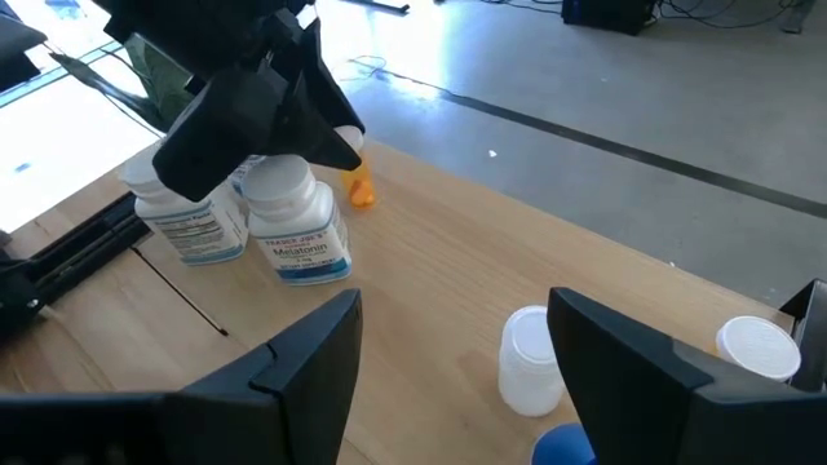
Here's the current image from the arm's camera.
Input: In a re-render with exponential distance fog, which would show stronger contrast, the small white bottle seen at (533, 386) or the small orange bottle seen at (357, 178)?
Output: the small white bottle
Input: Suppose a sound pulse were emitted from the camera. Which would it hit sooner, the small white bottle seen at (533, 386) or the small orange bottle seen at (357, 178)?
Output: the small white bottle
Input: Which arrow key, left or right, moves a cursor on this image from the small white bottle seen at (533, 386) toward the small orange bottle seen at (357, 178)?
Output: left
Input: If a vertical line swept across the image from left to right, which would it hit last: the small orange bottle seen at (357, 178) or the small white bottle seen at (533, 386)?
Output: the small white bottle
